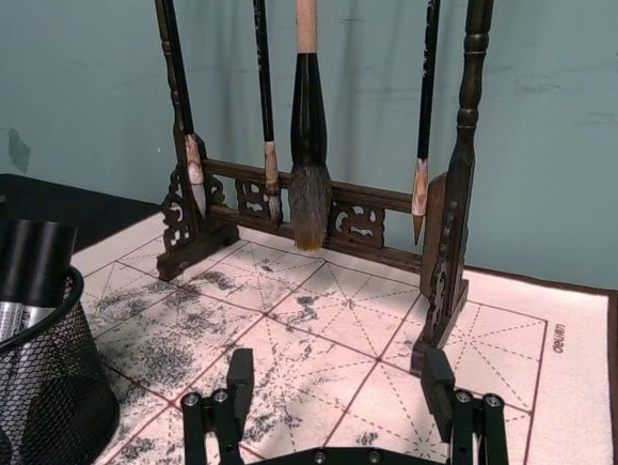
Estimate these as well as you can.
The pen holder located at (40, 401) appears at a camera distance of 20.9 cm.
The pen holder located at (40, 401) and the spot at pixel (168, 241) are 20.8 cm apart.
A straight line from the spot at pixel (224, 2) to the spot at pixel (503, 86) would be 29.5 cm long.
